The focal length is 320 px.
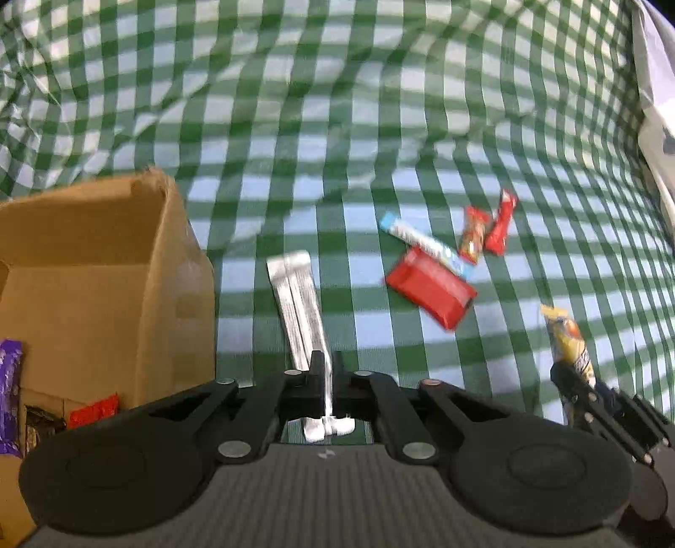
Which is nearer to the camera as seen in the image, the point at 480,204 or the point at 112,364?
the point at 112,364

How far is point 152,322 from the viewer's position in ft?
0.458

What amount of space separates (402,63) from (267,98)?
172 mm

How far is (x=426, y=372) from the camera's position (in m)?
0.248

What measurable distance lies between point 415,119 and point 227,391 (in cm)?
36.7

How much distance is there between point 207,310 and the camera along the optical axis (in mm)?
237

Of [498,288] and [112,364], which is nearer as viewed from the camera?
[112,364]

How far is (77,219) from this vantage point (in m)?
0.171

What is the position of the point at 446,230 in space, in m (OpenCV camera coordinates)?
(0.125, -0.053, 0.312)

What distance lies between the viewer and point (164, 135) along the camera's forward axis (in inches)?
11.78

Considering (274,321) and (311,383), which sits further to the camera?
(274,321)

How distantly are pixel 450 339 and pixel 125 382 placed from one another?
27.5 centimetres

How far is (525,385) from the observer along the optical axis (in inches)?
9.53

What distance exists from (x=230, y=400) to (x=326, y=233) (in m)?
0.231

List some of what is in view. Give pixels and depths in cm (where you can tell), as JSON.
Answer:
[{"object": "silver twin-sachet pack", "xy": [298, 304], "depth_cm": 26.7}, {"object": "purple bar", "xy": [9, 392]}, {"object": "red packet", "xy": [93, 411], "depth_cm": 17.8}, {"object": "open cardboard box", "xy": [97, 270], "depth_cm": 23.0}, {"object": "dark wrapper", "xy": [40, 422]}]

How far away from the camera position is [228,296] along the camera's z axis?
26.8 centimetres

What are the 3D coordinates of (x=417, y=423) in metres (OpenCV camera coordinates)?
(0.022, 0.035, 0.069)

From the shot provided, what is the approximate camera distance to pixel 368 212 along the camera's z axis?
1.025 feet
